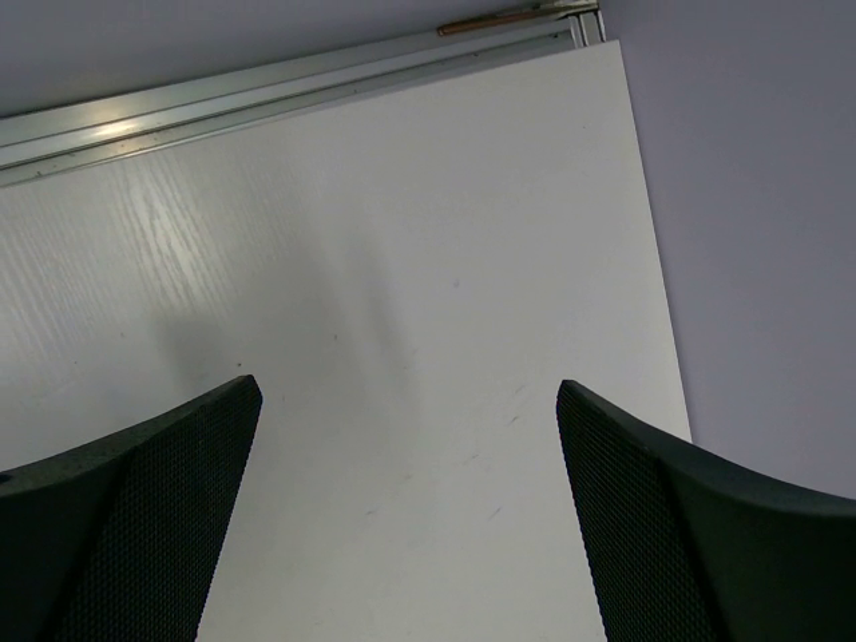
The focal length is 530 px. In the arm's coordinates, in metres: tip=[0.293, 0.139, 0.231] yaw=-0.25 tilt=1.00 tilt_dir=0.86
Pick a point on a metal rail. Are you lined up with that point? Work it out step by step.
Metal rail: pixel (268, 100)
Going straight down, the gripper lands at: (217, 341)
Gap right in the image ≈ 0.036 m
Gap up in the image ≈ 0.164 m
Image right, in the arm's axes = (cos(yaw), sin(yaw)) = (cos(-0.25), sin(-0.25)) = (0.969, -0.247)
Image up, in the arm's axes = (-sin(yaw), cos(yaw)) = (0.247, 0.969)
Move = gap right * image right + gap up * image up = 0.036 * (0.969, -0.247) + 0.164 * (0.247, 0.969) = (0.075, 0.150) m
New position = tip + move = (0.293, 0.139) + (0.075, 0.150) = (0.368, 0.289) m
Distance to move = sqrt(0.075^2 + 0.150^2) = 0.168 m
Lined up (within 0.02 m)? 0.168 >= 0.02, so no
